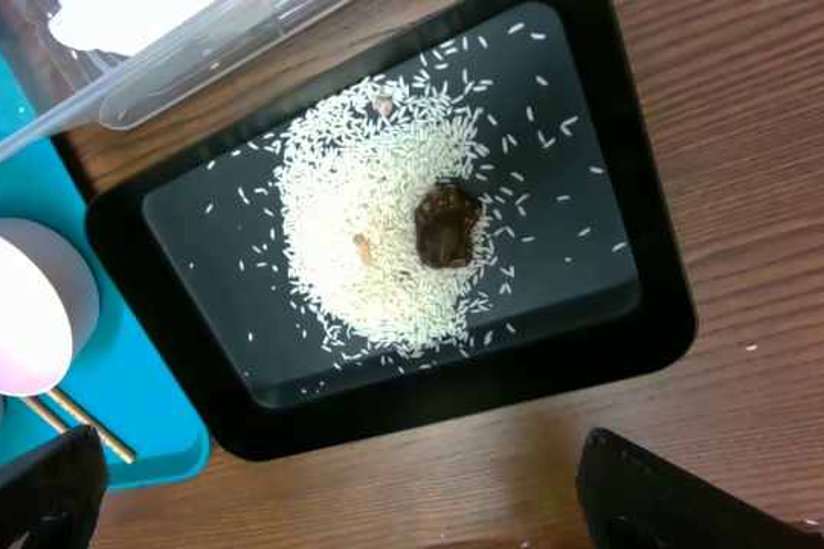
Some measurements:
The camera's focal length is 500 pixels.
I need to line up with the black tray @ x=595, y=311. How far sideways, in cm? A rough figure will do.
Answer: Roughly 14 cm right.
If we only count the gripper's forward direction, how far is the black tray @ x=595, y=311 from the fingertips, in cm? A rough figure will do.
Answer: Something like 16 cm.
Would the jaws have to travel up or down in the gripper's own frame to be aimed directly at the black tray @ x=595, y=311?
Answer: It's down.
